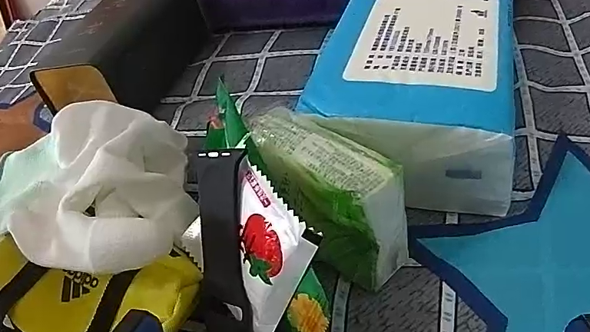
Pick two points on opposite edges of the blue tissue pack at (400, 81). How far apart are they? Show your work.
Real span ~ 8.5 cm
Endpoints: (309, 79), (513, 85)
Span in pixels = sqrt((513 - 309)**2 + (85 - 79)**2) = 204 px
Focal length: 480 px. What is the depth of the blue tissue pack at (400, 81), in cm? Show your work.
Distance = focal length * real span / span in pixels = 480 * 8.5 / 204 = 20.0 cm
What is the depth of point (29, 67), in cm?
39.6
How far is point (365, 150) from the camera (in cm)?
16.9
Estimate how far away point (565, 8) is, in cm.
31.4
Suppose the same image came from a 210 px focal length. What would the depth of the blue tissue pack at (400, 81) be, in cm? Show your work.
Distance = focal length * real span / span in pixels = 210 * 8.5 / 204 = 8.8 cm
